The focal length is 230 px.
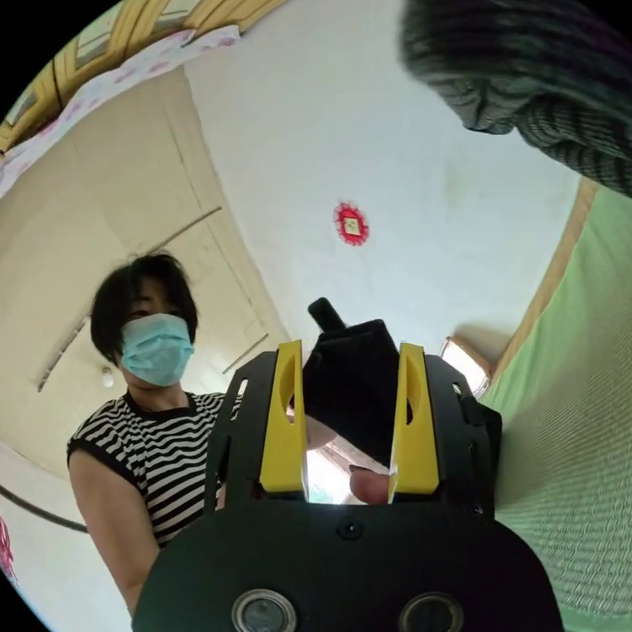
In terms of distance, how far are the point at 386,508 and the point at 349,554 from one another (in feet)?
0.047

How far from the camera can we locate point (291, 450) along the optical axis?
6.4 cm

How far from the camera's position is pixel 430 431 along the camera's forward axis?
0.211 ft

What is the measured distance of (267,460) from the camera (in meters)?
0.062

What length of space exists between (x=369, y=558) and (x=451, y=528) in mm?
21

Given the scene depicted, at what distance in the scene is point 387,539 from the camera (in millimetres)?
33

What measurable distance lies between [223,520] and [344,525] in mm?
30

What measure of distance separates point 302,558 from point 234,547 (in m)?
0.016

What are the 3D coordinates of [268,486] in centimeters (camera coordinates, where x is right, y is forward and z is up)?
(-1.5, 5.4, -4.8)

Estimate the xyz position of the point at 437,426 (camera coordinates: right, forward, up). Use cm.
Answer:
(4.2, 6.6, -3.7)

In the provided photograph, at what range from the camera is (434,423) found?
67 mm

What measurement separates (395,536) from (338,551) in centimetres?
1.3

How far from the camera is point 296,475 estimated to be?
0.057m

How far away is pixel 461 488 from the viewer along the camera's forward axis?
46 mm

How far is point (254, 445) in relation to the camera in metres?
0.067

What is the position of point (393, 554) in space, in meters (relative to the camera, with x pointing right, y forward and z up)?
(0.015, 0.030, -0.050)

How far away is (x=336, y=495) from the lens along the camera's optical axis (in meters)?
2.781
